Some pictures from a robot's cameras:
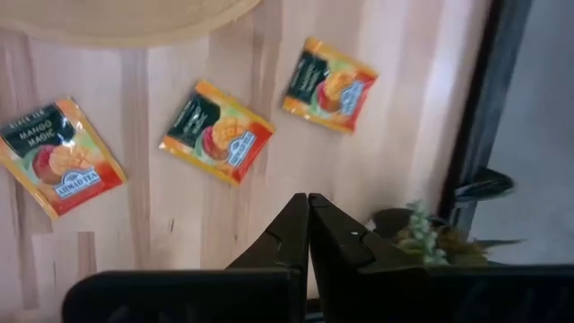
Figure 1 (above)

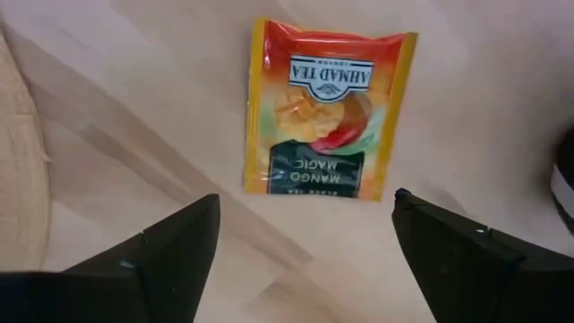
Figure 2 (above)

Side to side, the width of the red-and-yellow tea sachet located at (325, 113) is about 6.5 centimeters.
